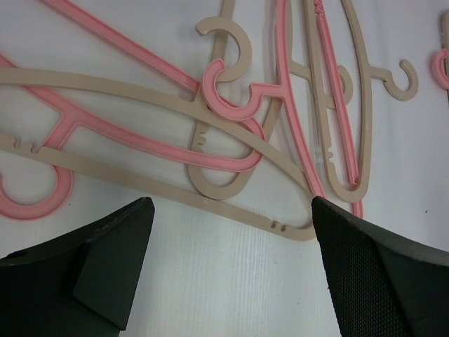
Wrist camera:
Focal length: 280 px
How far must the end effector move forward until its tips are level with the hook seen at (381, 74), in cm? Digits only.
33.1
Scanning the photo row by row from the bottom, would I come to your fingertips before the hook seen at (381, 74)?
yes
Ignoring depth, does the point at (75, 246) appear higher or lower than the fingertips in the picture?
lower
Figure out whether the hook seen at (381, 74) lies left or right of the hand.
right
